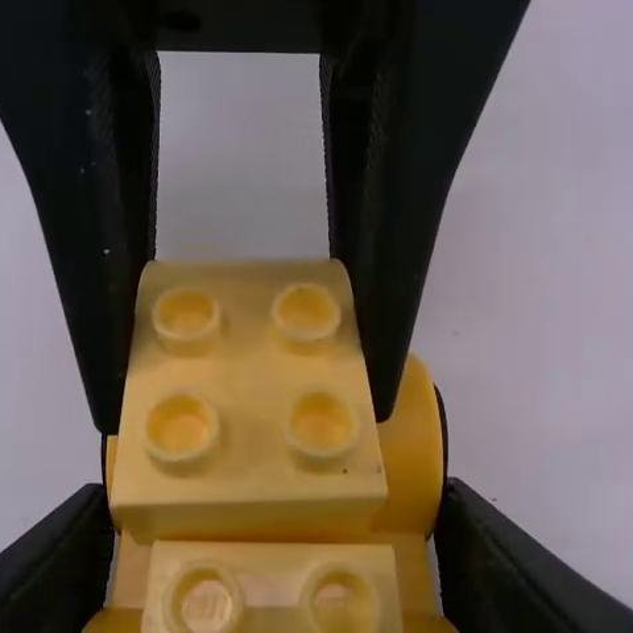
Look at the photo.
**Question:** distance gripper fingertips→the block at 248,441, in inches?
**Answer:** 1.5 in from the fingertips.

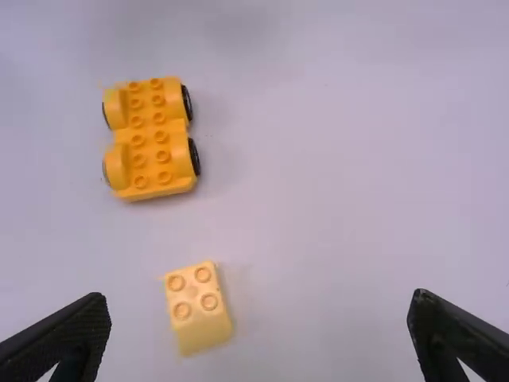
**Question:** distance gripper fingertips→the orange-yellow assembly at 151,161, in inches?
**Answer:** 5.8 in from the fingertips.

